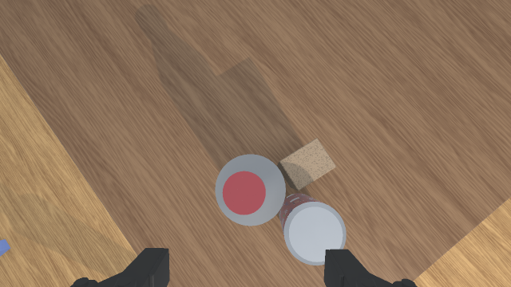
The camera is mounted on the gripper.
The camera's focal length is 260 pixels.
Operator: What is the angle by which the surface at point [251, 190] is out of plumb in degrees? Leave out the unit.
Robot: 90
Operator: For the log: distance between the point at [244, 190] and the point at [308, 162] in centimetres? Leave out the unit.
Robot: 10
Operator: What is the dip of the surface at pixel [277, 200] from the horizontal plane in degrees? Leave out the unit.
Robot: 62
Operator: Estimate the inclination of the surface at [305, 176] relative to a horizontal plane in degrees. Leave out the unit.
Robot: 0
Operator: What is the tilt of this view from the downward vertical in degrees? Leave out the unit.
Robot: 8
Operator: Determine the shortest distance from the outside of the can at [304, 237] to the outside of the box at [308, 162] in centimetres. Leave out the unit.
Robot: 1
